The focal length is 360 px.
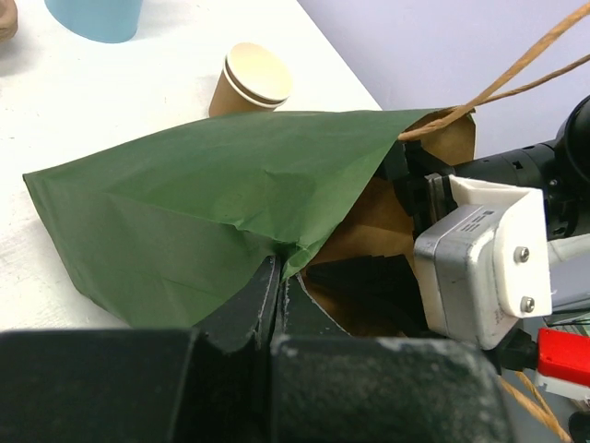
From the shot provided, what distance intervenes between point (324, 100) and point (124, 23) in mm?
337

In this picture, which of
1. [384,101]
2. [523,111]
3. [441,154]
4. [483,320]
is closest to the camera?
[483,320]

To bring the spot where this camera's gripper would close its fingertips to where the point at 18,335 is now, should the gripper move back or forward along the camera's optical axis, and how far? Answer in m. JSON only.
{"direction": "back", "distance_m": 0.116}

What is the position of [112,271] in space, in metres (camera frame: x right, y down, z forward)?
(-0.119, 0.030, 0.236)

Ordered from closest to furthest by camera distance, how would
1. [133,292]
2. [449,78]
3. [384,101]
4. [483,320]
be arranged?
1. [483,320]
2. [133,292]
3. [449,78]
4. [384,101]

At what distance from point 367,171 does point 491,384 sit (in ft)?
0.398

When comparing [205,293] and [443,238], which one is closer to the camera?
[443,238]

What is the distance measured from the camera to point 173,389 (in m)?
0.033

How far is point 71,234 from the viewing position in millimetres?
252

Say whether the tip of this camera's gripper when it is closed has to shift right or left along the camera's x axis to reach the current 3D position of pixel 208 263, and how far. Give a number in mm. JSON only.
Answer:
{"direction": "left", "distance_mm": 33}

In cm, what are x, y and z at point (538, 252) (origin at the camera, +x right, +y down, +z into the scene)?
(9.1, 1.0, 13.3)

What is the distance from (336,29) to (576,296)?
74.8cm

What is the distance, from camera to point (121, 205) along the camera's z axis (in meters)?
0.193

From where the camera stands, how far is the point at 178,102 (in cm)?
47.2

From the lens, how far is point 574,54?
57.3 centimetres

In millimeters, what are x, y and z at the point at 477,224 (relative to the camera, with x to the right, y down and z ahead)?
(69, 0, 134)

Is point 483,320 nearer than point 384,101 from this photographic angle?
Yes

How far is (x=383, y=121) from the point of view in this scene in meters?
0.177

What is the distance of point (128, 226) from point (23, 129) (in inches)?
10.00

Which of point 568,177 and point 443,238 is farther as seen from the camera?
point 568,177

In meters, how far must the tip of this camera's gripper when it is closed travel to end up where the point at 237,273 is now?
0.020

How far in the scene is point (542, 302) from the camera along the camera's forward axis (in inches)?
5.34

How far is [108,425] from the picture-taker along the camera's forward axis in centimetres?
2.9

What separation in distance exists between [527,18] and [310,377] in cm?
76.3

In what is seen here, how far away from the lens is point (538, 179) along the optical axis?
187mm

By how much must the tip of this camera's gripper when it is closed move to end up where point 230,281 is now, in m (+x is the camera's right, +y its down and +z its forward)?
(-0.022, 0.007, 0.010)

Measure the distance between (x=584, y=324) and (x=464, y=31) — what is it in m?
0.618
